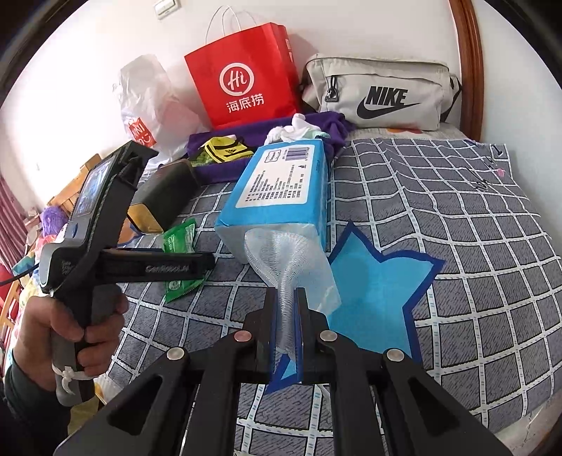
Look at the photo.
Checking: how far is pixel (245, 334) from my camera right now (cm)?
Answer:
7.7 centimeters
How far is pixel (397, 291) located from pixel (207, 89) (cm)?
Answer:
55.7 centimeters
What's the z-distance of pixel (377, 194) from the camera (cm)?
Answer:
23.9 centimeters
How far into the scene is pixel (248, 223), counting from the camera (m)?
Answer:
0.172 meters
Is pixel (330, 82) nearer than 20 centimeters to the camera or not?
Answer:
no
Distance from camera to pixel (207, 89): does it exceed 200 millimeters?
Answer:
yes
